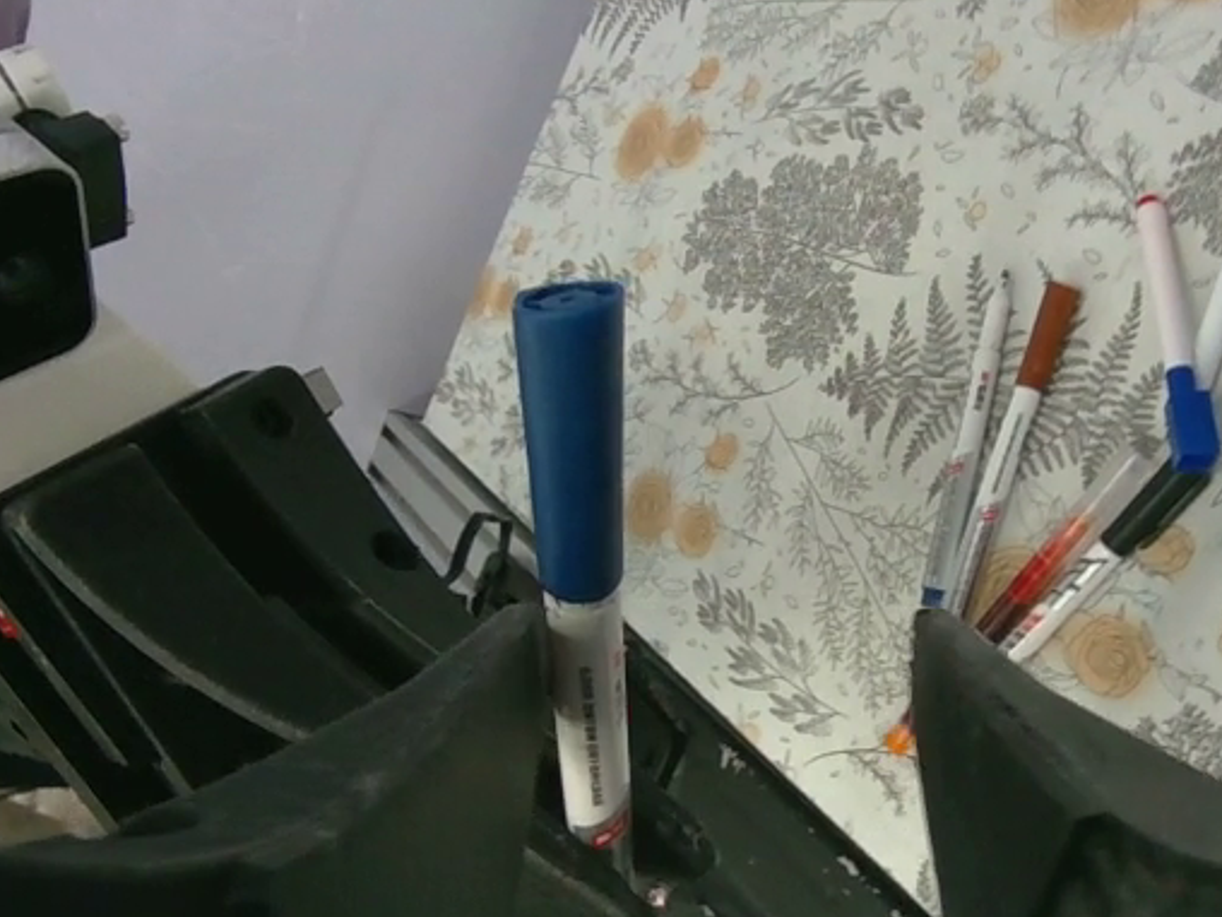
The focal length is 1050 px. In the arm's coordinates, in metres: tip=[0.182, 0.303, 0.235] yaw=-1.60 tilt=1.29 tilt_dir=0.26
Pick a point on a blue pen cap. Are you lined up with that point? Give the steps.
Blue pen cap: pixel (564, 314)
Going straight down, the gripper lands at: (727, 627)
Offset right in the picture ~ 0.025 m (measured parallel to the ground, though from here the point appears left of the landing spot)
Offset up in the picture ~ 0.023 m
Picture right, in the arm's axes = (cos(yaw), sin(yaw)) = (cos(-1.60), sin(-1.60)) = (-0.029, -1.000)
Picture up, in the arm's axes = (-sin(yaw), cos(yaw)) = (1.000, -0.029)
Move = offset right * picture right + offset up * picture up = 0.025 * (-0.029, -1.000) + 0.023 * (1.000, -0.029) = (0.022, -0.026) m
Goal = tip + move = (0.182, 0.303) + (0.022, -0.026) = (0.204, 0.277) m
Length of the move = sqrt(0.022**2 + (-0.026)**2) = 0.034 m
Lined up (within 0.02 m)? 0.034 >= 0.02, so no
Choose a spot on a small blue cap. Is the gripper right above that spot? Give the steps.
Small blue cap: pixel (1194, 432)
Going straight down, the gripper lands at: (727, 627)
Offset right in the picture ~ -0.008 m (measured parallel to the ground, though from here the point appears right of the landing spot)
Offset up in the picture ~ 0.087 m
Picture right, in the arm's axes = (cos(yaw), sin(yaw)) = (cos(-1.60), sin(-1.60)) = (-0.029, -1.000)
Picture up, in the arm's axes = (-sin(yaw), cos(yaw)) = (1.000, -0.029)
Move = offset right * picture right + offset up * picture up = -0.008 * (-0.029, -1.000) + 0.087 * (1.000, -0.029) = (0.087, 0.005) m
Goal = tip + move = (0.182, 0.303) + (0.087, 0.005) = (0.269, 0.308) m
Length of the move = sqrt(0.087**2 + 0.005**2) = 0.087 m
Lined up (within 0.02 m)? 0.087 >= 0.02, so no
